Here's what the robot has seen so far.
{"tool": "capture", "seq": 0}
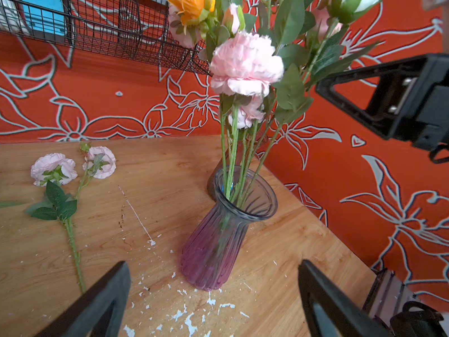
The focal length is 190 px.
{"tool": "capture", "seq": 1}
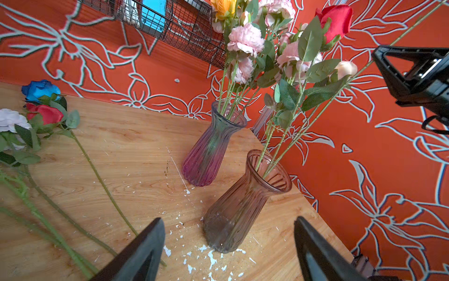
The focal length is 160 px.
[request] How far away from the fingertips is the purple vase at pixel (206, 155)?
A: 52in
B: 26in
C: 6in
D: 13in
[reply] D: 13in
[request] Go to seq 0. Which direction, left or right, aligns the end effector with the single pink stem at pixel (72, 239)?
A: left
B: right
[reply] A: left
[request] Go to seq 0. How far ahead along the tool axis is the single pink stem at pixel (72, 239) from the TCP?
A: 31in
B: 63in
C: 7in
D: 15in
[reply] C: 7in
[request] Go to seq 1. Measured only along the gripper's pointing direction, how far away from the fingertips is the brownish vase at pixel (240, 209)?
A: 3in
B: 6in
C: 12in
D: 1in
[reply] B: 6in
